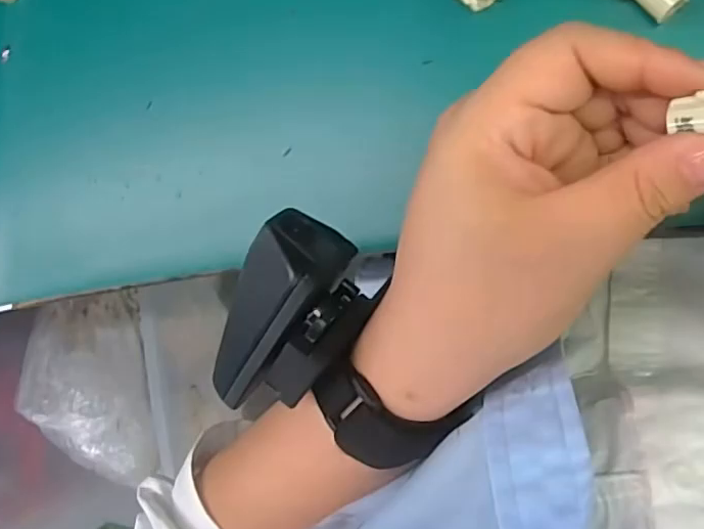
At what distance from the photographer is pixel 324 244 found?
20.2cm

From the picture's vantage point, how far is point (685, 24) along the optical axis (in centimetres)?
24.2

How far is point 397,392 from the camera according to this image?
19.2 cm

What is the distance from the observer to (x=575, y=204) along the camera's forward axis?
0.15 metres

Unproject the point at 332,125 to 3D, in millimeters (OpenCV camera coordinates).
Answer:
(-11, -65, 292)

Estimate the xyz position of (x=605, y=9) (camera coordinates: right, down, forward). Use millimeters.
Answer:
(105, -117, 248)

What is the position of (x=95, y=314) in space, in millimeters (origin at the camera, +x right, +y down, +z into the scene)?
(-448, 72, 1020)

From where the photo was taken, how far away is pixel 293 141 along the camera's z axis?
0.986 ft

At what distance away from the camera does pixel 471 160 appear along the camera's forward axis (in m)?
0.16

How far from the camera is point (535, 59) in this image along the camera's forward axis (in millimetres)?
149

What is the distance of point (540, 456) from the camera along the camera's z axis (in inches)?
6.60

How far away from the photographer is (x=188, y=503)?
0.939 ft
